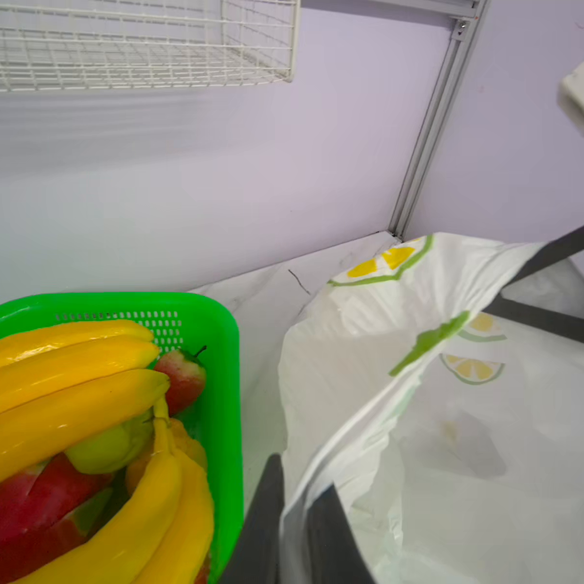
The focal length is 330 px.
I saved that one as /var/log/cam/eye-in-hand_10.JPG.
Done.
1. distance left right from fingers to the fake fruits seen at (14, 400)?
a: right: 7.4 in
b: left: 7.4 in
b
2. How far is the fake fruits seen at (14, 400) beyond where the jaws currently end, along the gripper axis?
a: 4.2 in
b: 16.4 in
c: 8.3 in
a
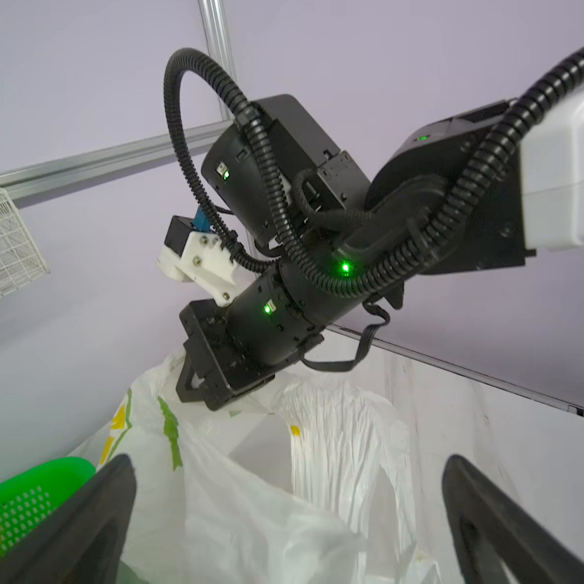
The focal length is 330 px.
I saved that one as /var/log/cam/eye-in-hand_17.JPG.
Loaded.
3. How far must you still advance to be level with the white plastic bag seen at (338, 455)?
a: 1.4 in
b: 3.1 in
b
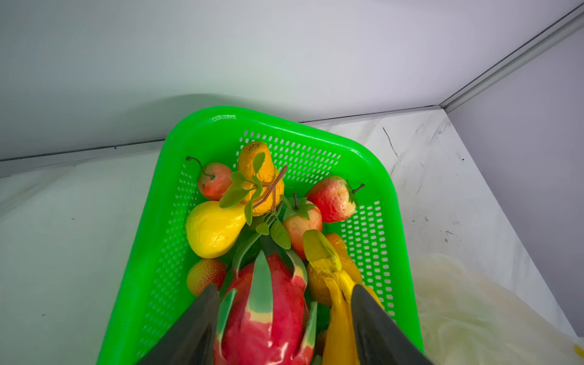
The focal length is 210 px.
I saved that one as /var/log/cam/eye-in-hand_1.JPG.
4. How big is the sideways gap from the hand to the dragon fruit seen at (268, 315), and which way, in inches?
Left: 0.5 in.
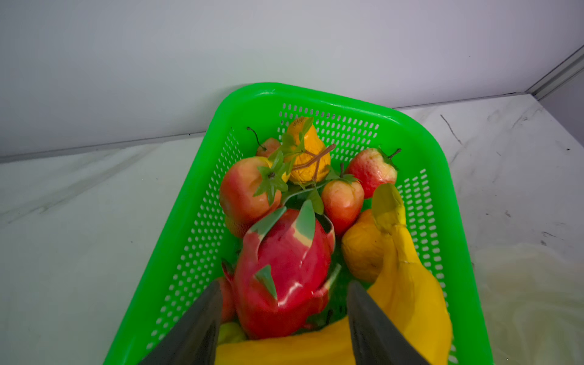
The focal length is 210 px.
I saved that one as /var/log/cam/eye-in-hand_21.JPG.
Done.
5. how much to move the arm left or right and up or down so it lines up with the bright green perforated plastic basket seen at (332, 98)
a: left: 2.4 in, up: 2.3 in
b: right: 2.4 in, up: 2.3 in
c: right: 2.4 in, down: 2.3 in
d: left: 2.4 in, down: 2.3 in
b
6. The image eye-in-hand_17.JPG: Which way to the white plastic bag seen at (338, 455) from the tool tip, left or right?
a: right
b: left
a
